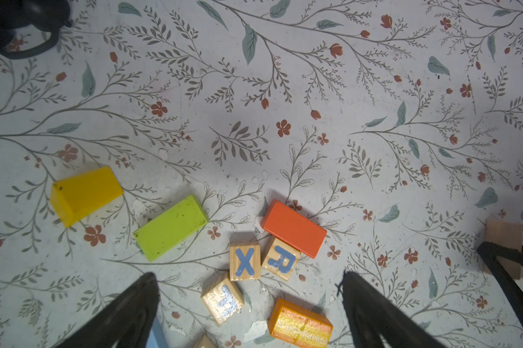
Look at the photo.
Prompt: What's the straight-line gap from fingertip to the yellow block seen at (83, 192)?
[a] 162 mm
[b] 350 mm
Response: [a] 162 mm

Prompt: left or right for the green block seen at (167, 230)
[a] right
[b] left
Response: [b] left

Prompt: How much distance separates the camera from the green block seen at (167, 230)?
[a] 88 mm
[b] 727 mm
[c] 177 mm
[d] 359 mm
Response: [c] 177 mm

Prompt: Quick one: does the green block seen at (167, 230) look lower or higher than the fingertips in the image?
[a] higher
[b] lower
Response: [a] higher

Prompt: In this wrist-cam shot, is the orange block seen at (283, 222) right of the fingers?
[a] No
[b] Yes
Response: [b] Yes

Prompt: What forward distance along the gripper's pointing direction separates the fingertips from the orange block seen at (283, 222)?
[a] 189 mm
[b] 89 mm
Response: [b] 89 mm

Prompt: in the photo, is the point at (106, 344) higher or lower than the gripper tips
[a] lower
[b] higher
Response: [a] lower

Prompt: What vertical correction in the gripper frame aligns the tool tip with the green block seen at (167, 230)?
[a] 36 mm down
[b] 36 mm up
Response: [a] 36 mm down

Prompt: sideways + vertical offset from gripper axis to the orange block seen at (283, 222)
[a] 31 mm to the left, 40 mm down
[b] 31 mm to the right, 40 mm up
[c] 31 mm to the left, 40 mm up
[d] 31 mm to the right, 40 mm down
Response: [d] 31 mm to the right, 40 mm down

